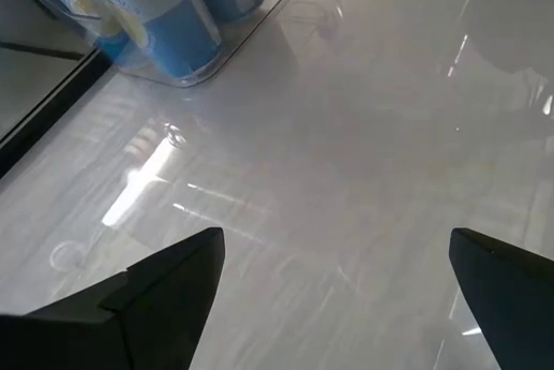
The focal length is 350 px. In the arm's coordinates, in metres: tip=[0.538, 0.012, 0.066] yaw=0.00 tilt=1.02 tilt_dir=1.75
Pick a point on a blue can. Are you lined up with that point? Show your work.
Blue can: at (226, 5)
Where the gripper would land, going straight down: (375, 310)
Offset right in the picture ≈ -0.091 m
Offset up in the picture ≈ 0.246 m
Picture right, in the arm's axes = (cos(yaw), sin(yaw)) = (cos(0.00), sin(0.00)) = (1.000, 0.000)
Picture up, in the arm's axes = (-sin(yaw), cos(yaw)) = (0.000, 1.000)
Move = offset right × picture right + offset up × picture up = -0.091 × (1.000, 0.000) + 0.246 × (0.000, 1.000) = (-0.091, 0.246) m
Target = tip + move = (0.538, 0.012) + (-0.091, 0.246) = (0.447, 0.258) m
Distance to move = √((-0.091)² + 0.246²) = 0.262 m
Lined up (within 0.02 m)? 0.262 ≥ 0.02, so no
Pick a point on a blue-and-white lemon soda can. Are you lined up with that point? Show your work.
Blue-and-white lemon soda can: at (162, 15)
Where the gripper would land, going straight down: (375, 310)
Offset right in the picture ≈ -0.122 m
Offset up in the picture ≈ 0.200 m
Picture right, in the arm's axes = (cos(yaw), sin(yaw)) = (cos(0.00), sin(0.00)) = (1.000, 0.000)
Picture up, in the arm's axes = (-sin(yaw), cos(yaw)) = (0.000, 1.000)
Move = offset right × picture right + offset up × picture up = -0.122 × (1.000, 0.000) + 0.200 × (0.000, 1.000) = (-0.122, 0.200) m
Target = tip + move = (0.538, 0.012) + (-0.122, 0.200) = (0.416, 0.212) m
Distance to move = √((-0.122)² + 0.200²) = 0.234 m
Lined up (within 0.02 m)? 0.234 ≥ 0.02, so no
